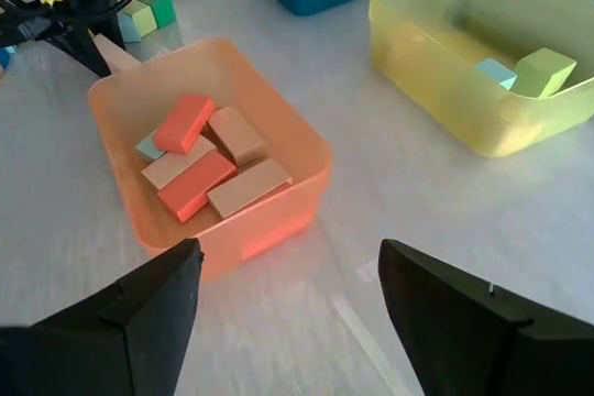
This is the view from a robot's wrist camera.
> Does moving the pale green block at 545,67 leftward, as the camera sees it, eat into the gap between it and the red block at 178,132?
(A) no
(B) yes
B
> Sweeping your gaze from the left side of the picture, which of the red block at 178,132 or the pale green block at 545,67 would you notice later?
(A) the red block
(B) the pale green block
B
